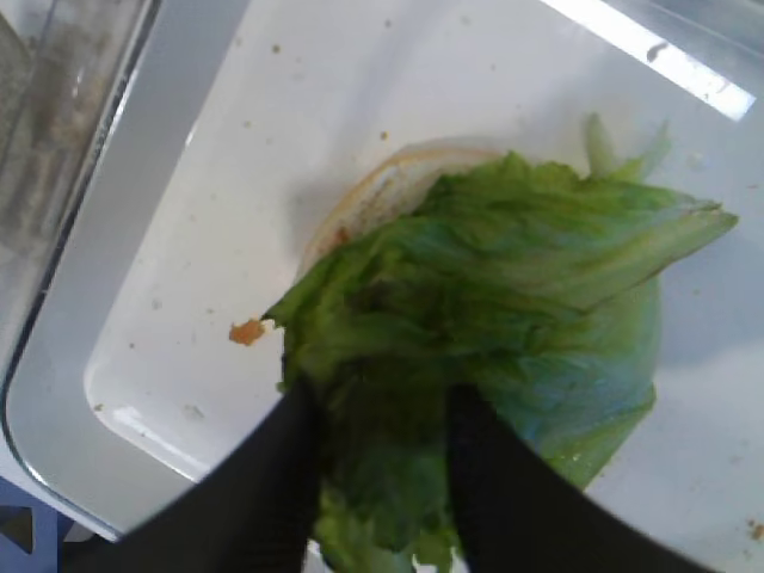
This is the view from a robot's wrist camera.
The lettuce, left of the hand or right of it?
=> Right
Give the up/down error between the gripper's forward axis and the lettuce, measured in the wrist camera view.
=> 0.9 in up
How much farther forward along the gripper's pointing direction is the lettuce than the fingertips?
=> 0.7 in
